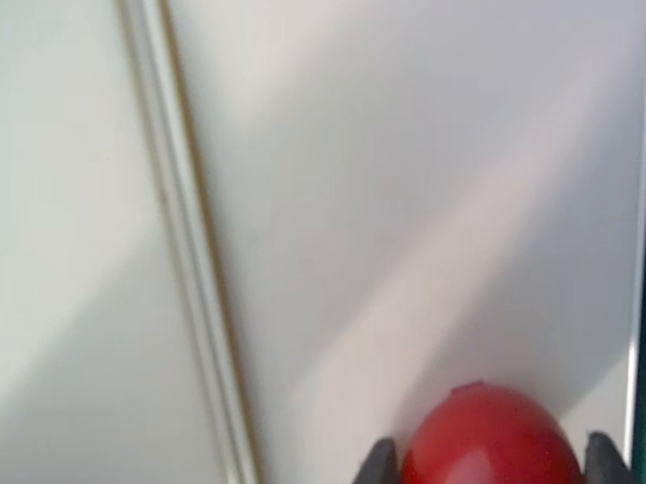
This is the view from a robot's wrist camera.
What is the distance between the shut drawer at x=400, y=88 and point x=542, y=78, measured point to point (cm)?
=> ~2.2 cm.
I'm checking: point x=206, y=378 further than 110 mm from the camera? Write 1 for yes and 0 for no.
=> 0
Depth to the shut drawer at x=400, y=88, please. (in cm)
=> ~7.5 cm.
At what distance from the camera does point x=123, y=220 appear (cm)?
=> ~7.9 cm.
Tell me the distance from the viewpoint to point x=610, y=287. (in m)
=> ~0.090 m.
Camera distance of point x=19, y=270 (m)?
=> ~0.080 m.
